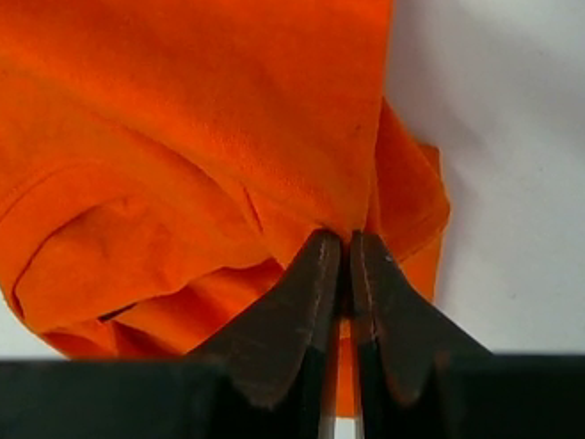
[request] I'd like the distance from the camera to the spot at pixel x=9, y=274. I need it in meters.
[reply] 0.255 meters.
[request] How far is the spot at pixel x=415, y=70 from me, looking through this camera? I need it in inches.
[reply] 8.2 inches.
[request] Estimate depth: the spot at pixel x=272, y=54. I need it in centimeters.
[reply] 19.0 centimeters.
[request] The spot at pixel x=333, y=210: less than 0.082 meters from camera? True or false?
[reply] False.
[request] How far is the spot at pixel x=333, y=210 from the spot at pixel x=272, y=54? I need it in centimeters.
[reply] 4.9 centimeters.
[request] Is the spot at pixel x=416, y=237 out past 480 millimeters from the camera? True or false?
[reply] False.
